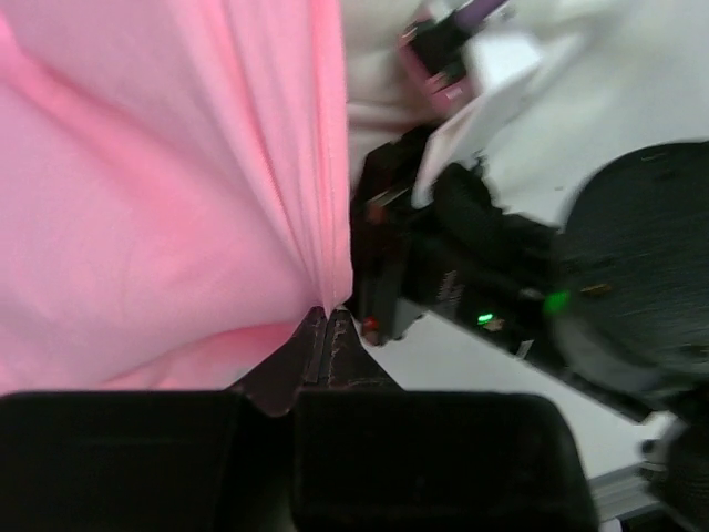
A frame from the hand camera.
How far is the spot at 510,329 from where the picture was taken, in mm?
174 millimetres

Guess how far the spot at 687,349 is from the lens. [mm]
94 millimetres

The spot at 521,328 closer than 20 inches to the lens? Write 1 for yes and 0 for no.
1

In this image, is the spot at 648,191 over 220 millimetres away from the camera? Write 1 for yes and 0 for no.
0

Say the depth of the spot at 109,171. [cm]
20.9 centimetres

